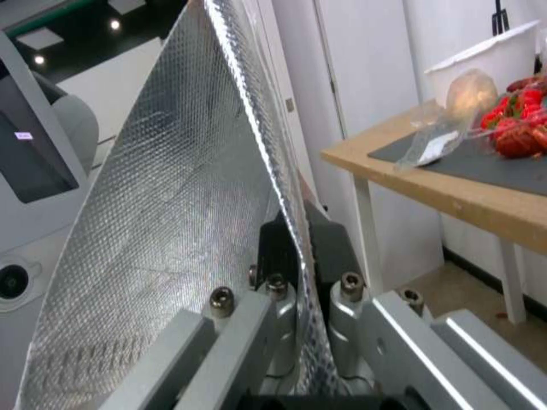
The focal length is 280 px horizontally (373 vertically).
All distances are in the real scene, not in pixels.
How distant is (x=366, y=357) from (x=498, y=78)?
69.8cm

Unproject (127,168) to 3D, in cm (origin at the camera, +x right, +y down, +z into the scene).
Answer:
(-8.6, -1.7, 16.1)

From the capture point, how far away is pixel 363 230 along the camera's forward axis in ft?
3.16

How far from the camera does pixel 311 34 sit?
4.129 feet

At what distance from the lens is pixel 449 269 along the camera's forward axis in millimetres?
1439

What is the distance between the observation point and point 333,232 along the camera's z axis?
0.411 feet

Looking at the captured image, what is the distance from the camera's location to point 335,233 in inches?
4.91

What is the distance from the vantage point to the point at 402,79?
1318 mm

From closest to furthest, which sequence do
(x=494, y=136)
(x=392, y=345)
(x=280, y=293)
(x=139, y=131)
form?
(x=392, y=345)
(x=280, y=293)
(x=139, y=131)
(x=494, y=136)

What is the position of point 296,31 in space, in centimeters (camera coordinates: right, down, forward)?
(10.3, -61.0, 126.4)

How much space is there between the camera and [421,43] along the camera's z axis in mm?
1270

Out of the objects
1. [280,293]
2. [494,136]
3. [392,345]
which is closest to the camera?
[392,345]

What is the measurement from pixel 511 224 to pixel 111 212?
12.16 inches

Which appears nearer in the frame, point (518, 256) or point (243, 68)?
point (243, 68)

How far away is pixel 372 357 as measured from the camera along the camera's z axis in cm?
8.5

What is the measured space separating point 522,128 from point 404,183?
0.14 m

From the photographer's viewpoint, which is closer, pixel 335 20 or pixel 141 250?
pixel 141 250

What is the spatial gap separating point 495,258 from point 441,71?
0.89 m

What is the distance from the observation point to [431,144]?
1.603 feet

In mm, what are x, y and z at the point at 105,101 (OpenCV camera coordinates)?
(-1749, -830, 2837)

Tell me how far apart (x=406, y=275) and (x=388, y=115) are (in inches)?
25.89

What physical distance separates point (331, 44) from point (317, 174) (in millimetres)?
461

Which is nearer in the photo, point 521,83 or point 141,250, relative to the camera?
point 141,250
